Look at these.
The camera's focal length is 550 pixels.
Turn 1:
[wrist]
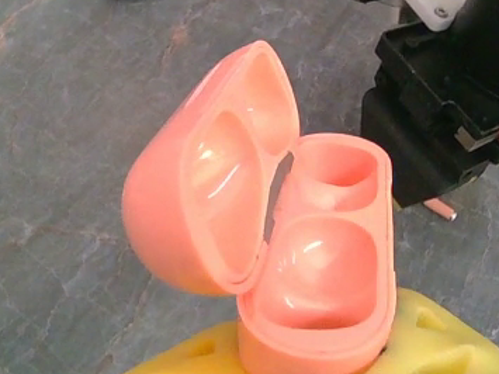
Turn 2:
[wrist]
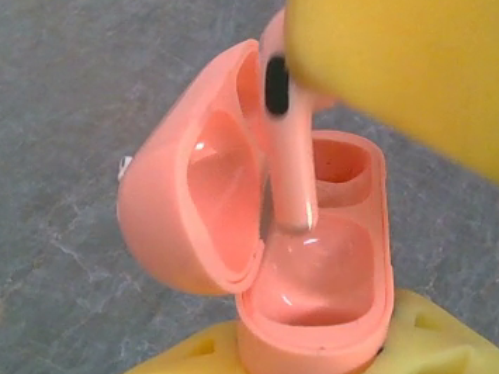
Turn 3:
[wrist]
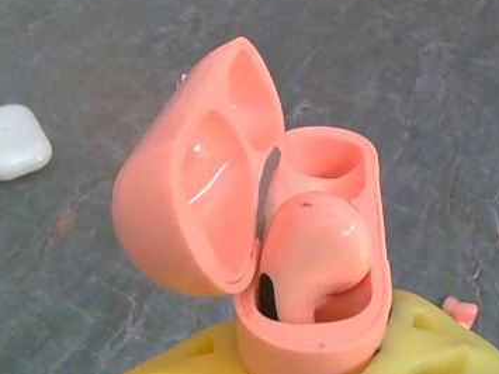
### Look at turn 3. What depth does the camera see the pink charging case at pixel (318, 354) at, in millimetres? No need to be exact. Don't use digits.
sixty-eight millimetres

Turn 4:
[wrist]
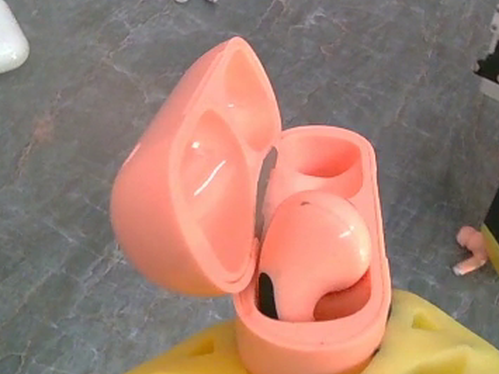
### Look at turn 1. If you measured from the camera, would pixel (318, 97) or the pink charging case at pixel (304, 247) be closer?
the pink charging case at pixel (304, 247)

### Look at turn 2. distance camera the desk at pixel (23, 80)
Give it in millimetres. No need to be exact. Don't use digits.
five hundred twenty-one millimetres

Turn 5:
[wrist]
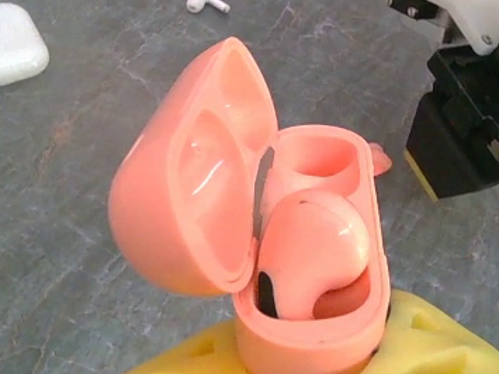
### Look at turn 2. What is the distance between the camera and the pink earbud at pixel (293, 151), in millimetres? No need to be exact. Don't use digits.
seventy-five millimetres

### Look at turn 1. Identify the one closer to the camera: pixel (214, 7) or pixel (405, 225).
pixel (405, 225)

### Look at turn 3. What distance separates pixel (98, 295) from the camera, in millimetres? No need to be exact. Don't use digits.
three hundred forty-five millimetres

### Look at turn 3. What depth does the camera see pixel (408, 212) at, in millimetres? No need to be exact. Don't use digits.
four hundred nine millimetres

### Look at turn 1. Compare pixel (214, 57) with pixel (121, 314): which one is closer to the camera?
pixel (121, 314)

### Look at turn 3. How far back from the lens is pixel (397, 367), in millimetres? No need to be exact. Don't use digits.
sixty-eight millimetres

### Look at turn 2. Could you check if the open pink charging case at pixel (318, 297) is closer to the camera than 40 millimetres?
nope

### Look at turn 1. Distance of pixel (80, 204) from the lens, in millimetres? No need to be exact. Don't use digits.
three hundred six millimetres

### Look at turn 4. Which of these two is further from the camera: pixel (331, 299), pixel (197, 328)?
pixel (197, 328)

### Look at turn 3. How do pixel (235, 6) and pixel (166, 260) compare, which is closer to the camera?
pixel (166, 260)

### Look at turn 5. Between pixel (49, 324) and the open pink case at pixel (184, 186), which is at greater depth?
pixel (49, 324)

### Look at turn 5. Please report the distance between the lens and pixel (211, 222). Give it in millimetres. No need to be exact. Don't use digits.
seventy-five millimetres

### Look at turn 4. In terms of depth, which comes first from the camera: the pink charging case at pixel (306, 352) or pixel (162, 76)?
the pink charging case at pixel (306, 352)

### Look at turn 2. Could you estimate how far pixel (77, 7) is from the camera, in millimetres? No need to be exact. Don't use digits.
six hundred twenty-four millimetres

